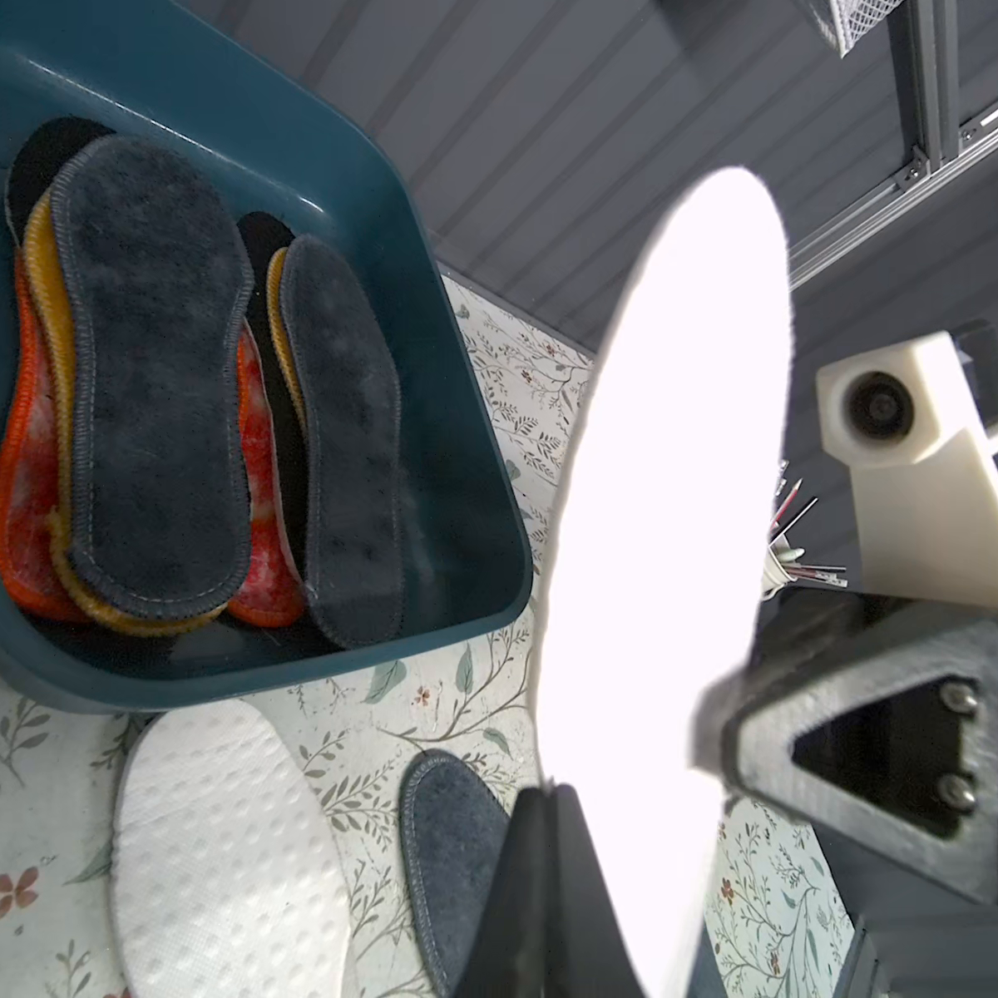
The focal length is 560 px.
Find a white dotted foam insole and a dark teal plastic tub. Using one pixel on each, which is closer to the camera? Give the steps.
White dotted foam insole: at (230, 899), depth ≈ 21.5 cm
Dark teal plastic tub: at (125, 64), depth ≈ 31.1 cm
Compare the depths: 21.5 < 31.1
Closer: white dotted foam insole
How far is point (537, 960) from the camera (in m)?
0.06
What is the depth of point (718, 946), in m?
0.43
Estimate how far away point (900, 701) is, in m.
0.14
